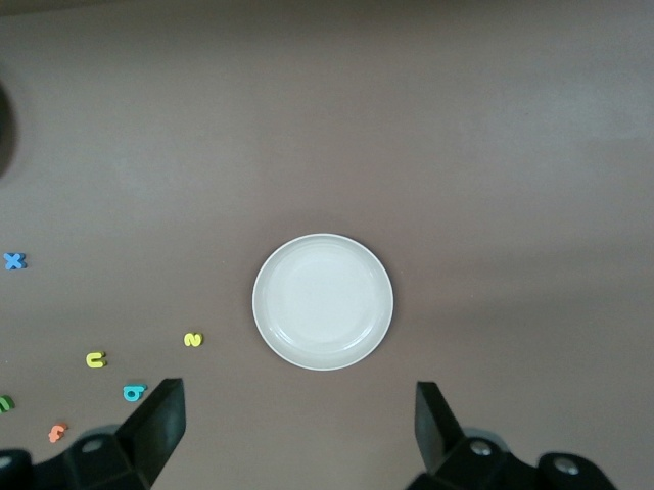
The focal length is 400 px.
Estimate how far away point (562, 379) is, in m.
0.579
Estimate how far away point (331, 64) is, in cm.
53.7
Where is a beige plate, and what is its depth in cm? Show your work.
Pixel: (324, 300)
Opposite edges: (251, 302), (393, 302)
Span in pixels = 393 − 251 = 142 px
True span ≈ 20.1 cm
Distance from the camera = focal length × true span ÷ span in pixels = 400 × 20.1 ÷ 142 = 56.6 cm
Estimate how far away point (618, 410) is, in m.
0.581
